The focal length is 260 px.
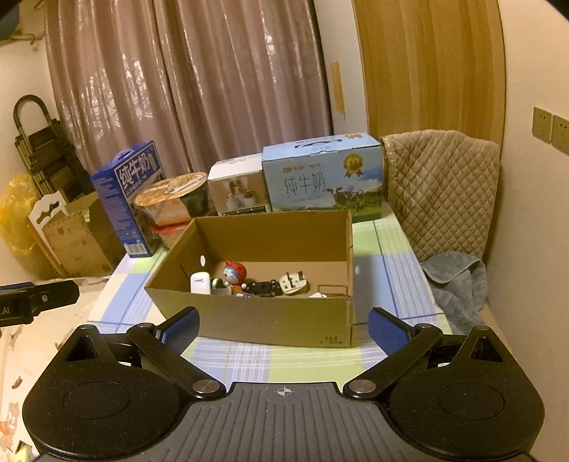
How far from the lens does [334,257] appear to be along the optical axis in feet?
1.805

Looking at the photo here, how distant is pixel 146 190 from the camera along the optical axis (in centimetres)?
62.8

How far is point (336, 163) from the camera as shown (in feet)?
1.837

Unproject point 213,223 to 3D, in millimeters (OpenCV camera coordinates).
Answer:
(-152, -48, 553)

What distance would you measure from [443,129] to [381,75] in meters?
0.244

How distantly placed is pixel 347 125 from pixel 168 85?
3.523 feet

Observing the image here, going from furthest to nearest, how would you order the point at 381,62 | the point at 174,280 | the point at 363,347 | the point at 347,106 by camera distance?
the point at 347,106
the point at 381,62
the point at 174,280
the point at 363,347

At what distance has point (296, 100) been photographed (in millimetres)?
1336

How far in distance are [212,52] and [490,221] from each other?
1575mm

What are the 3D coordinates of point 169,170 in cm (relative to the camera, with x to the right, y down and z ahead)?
(-74.8, -49.1, 156.6)

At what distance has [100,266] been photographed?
3.783 feet

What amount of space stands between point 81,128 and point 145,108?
0.612 m

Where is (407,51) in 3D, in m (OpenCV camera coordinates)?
(0.321, -0.511, 0.502)

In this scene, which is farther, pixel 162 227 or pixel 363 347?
pixel 162 227

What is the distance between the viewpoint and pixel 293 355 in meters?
0.406

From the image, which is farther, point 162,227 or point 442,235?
point 442,235

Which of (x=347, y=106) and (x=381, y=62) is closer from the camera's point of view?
(x=381, y=62)

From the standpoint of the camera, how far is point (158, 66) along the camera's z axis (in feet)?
3.789

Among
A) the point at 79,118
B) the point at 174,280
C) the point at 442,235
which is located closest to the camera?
the point at 174,280

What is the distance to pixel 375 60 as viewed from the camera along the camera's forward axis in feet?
1.748

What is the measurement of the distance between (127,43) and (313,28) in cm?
111.0

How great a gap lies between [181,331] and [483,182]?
0.877 metres

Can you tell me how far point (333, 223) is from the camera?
0.496 metres
